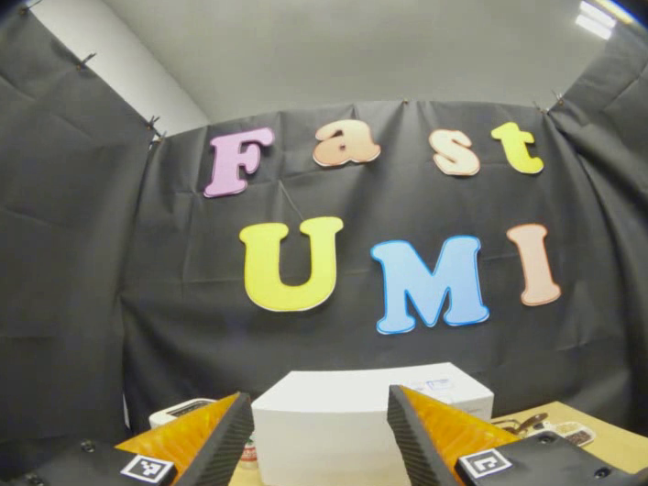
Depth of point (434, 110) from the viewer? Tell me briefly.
Maybe 114.5 cm.
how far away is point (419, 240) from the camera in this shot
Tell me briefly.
Around 94.0 cm.
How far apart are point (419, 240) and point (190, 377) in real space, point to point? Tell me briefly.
About 94.4 cm, straight-line.
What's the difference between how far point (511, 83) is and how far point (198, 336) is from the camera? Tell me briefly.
84.6 cm more distance.
